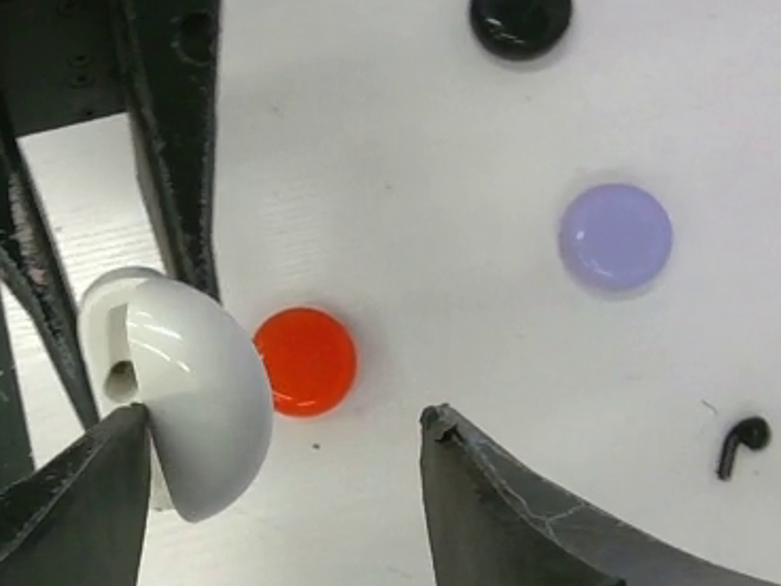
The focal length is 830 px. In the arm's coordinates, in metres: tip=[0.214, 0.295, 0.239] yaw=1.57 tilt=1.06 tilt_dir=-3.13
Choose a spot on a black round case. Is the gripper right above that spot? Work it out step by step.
Black round case: at (521, 9)
Spot straight below the gripper: (287, 424)
Offset right in the picture: about 0.104 m
Offset up in the picture: about 0.203 m
Picture right, in the arm's axes = (cos(yaw), sin(yaw)) = (cos(1.57), sin(1.57)) = (0.001, 1.000)
Picture up, in the arm's axes = (-sin(yaw), cos(yaw)) = (-1.000, 0.001)
Move = offset right * picture right + offset up * picture up = 0.104 * (0.001, 1.000) + 0.203 * (-1.000, 0.001) = (-0.203, 0.104) m
New position = tip + move = (0.214, 0.295) + (-0.203, 0.104) = (0.011, 0.399) m
Distance to move = sqrt((-0.203)^2 + 0.104^2) = 0.228 m
Lined up (within 0.02 m)? 0.228 >= 0.02, so no
